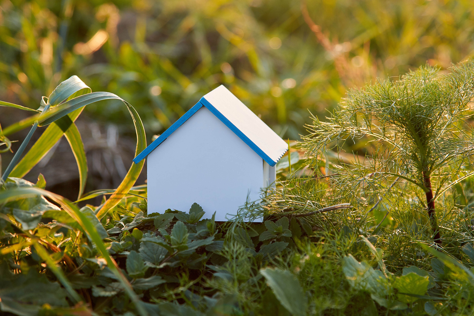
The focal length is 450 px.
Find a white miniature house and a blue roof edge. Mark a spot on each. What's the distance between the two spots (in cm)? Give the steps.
White miniature house: at (213, 158), depth ~ 31.7 cm
Blue roof edge: at (218, 116), depth ~ 31.0 cm
Difference across the image ~ 2.9 cm
Depth difference = 31.7 - 31.0 = 0.7 cm
Total distance = sqrt(difference across the image**2 + depth difference**2) = sqrt(2.9**2 + 0.7**2) = 3.0 cm
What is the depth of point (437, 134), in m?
0.312
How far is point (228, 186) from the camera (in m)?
0.318
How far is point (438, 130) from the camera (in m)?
0.313
